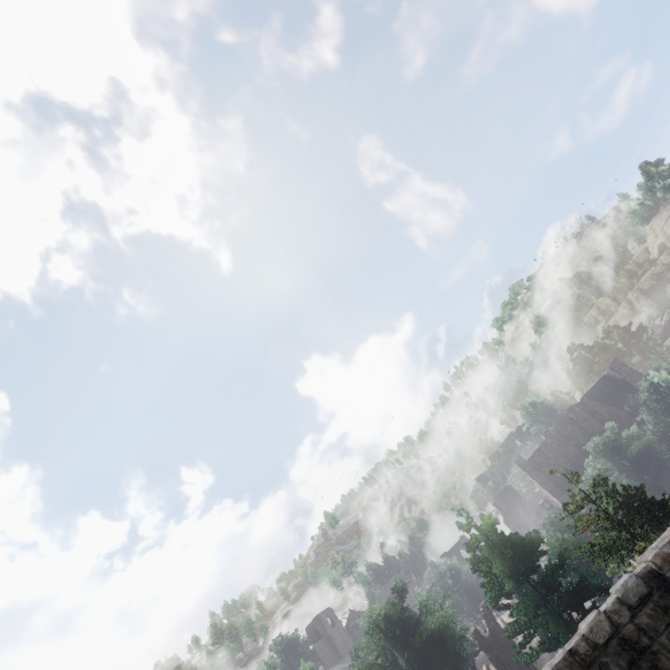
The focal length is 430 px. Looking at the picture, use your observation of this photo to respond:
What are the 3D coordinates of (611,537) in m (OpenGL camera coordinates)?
(10.51, -7.68, -17.89)

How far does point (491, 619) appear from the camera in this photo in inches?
1721

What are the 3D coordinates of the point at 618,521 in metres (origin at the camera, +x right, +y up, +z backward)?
(10.40, -6.82, -17.25)

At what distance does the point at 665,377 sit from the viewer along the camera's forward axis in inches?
1833

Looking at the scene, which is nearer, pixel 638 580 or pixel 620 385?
pixel 638 580

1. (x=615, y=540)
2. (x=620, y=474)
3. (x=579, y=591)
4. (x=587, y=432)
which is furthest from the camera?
(x=587, y=432)

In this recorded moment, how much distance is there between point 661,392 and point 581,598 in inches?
1349

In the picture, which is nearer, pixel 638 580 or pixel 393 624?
pixel 638 580

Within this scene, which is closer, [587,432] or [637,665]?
[637,665]

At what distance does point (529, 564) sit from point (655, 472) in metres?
29.3

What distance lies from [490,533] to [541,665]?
29.9m

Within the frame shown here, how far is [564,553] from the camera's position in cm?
2411

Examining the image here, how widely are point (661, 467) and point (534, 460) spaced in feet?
46.1

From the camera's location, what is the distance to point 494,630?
142 feet

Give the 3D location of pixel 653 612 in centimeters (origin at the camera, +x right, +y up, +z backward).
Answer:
(696, -608, -1047)

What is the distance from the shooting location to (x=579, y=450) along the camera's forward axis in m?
56.2

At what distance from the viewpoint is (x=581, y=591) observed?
23.6m

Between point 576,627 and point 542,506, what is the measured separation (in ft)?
192

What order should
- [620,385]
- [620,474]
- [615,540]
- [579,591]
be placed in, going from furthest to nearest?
[620,385] → [620,474] → [579,591] → [615,540]

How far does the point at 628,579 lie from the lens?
35.3ft

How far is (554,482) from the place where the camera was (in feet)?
183

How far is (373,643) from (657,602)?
34902 mm

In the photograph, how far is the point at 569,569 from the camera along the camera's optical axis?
2393 cm
